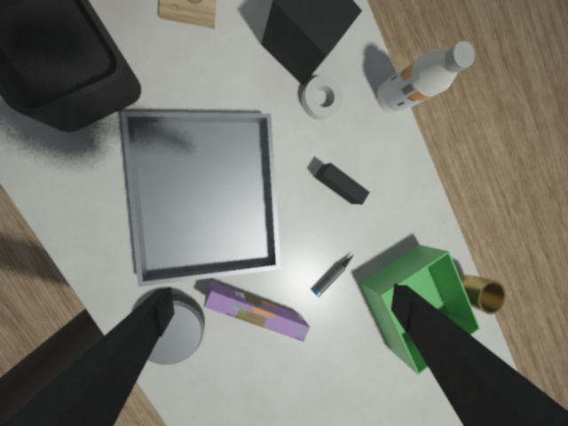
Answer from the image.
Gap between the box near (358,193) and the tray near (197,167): 2.7 in
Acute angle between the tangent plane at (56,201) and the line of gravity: 90°
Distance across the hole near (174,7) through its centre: 0.4 in
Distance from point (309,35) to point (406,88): 6.2 in
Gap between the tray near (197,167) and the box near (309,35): 3.0 in
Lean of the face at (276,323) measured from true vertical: 90°
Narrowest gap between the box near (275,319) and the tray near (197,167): 0.6 in
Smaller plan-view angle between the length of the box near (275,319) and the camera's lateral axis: 25°
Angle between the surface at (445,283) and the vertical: 0°
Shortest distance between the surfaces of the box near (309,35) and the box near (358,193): 4.8 in
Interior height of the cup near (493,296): 2.4 in
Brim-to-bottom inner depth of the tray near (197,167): 1.0 in
